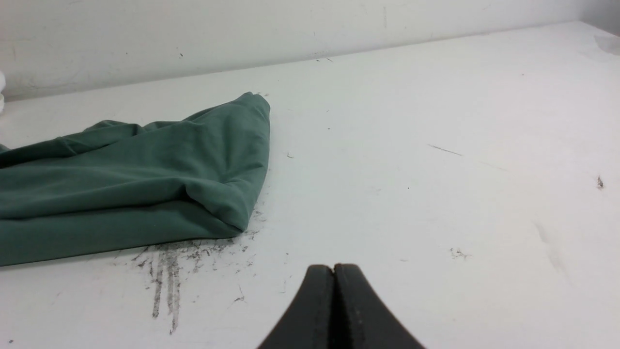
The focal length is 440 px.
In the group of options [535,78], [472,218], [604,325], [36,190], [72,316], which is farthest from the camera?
[535,78]

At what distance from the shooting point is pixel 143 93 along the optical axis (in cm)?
69.6

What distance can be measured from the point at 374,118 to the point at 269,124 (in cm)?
12.7

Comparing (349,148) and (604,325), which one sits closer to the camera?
(604,325)

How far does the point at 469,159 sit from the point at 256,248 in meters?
0.225

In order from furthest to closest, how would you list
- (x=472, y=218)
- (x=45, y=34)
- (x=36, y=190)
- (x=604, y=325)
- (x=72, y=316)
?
(x=45, y=34) > (x=36, y=190) > (x=472, y=218) > (x=72, y=316) > (x=604, y=325)

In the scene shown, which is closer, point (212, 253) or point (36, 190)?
point (212, 253)

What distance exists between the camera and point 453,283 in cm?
30.2

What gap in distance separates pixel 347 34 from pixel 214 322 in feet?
1.858

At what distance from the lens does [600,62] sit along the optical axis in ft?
1.952

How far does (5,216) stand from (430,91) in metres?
0.483

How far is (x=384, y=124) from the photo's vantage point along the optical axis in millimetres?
512

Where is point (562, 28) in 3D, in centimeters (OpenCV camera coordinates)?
(40.3, -25.4, 73.1)

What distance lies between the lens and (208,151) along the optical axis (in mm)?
443

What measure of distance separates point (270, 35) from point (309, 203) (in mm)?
426

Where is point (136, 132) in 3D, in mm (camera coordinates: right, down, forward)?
(-200, -55, 484)

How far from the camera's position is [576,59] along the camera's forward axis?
0.612 meters

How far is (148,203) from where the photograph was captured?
0.373 m

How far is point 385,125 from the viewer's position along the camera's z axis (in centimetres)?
51.2

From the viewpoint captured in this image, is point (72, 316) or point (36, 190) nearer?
point (72, 316)

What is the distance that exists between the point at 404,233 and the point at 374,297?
0.261m

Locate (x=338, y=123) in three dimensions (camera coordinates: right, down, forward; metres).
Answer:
(0.023, -0.071, 0.528)

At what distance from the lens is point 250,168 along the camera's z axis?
420 millimetres
